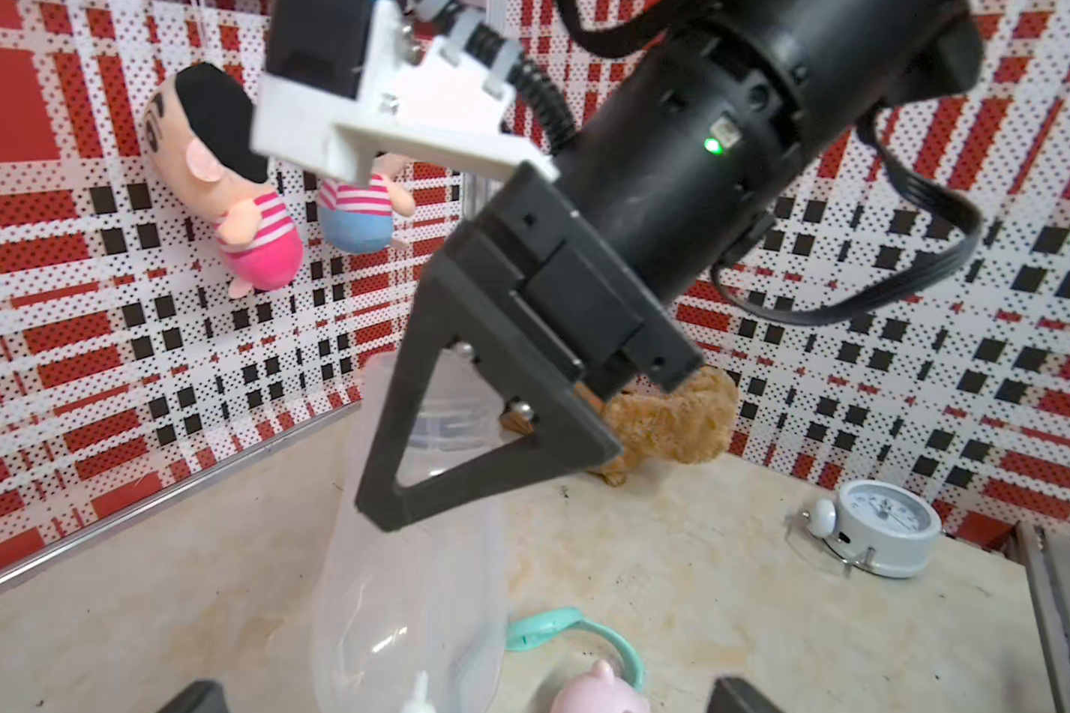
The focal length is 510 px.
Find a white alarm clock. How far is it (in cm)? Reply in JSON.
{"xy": [878, 525], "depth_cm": 45.7}
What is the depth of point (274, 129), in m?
0.145
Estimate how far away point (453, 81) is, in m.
0.147
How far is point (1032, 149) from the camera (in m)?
0.435
